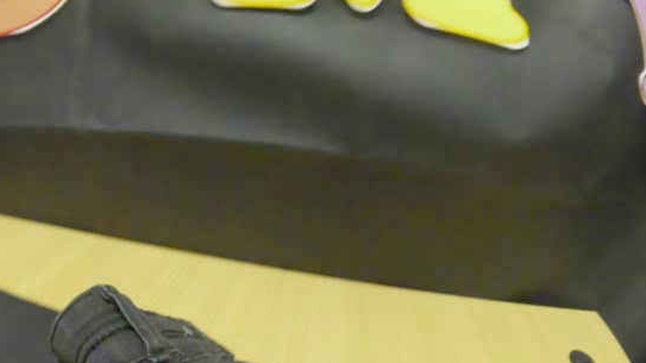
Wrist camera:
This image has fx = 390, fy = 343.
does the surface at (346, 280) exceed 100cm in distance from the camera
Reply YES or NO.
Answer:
NO.
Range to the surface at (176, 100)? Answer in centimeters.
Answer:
46.1
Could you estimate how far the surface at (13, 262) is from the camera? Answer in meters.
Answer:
0.460
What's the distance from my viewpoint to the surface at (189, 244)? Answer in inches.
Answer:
22.6
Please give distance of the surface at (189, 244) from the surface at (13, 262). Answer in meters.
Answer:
0.312
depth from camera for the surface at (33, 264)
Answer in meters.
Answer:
0.474
